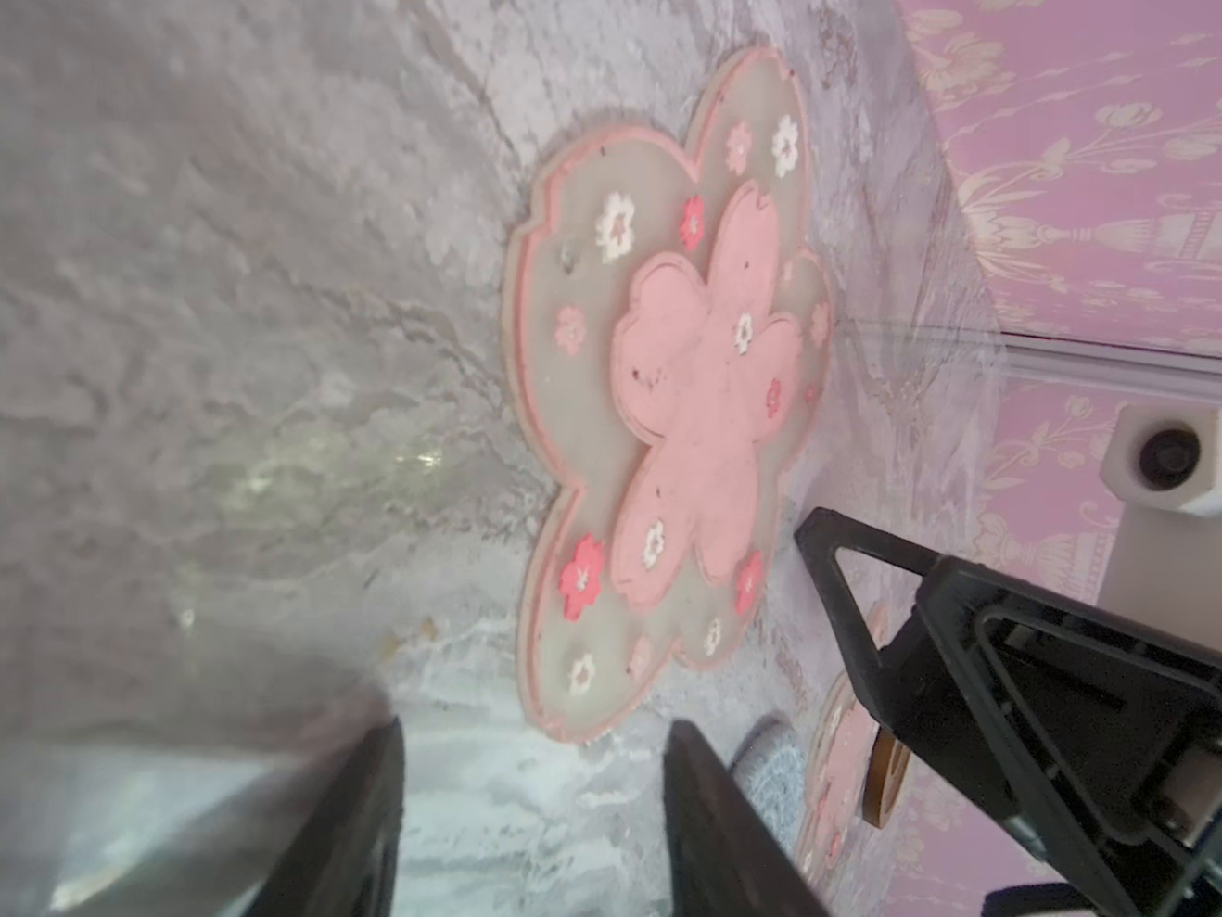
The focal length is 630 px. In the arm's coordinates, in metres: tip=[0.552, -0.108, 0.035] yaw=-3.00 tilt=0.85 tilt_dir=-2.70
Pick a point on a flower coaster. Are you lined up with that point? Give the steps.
Flower coaster: at (667, 295)
Where the gripper would land if lowered vertically: (448, 700)
Gap right in the picture ≈ 0.060 m
Gap up in the picture ≈ 0.060 m
Picture right, in the arm's axes = (cos(yaw), sin(yaw)) = (cos(-3.00), sin(-3.00)) = (-0.990, -0.141)
Picture up, in the arm's axes = (-sin(yaw), cos(yaw)) = (0.141, -0.990)
Move = gap right · picture right + gap up · picture up = 0.060 · (-0.990, -0.141) + 0.060 · (0.141, -0.990) = (-0.051, -0.068) m
New position = tip + move = (0.552, -0.108) + (-0.051, -0.068) = (0.501, -0.176) m
Length of the move = √((-0.051)² + (-0.068)²) = 0.085 m
Lined up (within 0.02 m)? 0.085 ≥ 0.02, so no
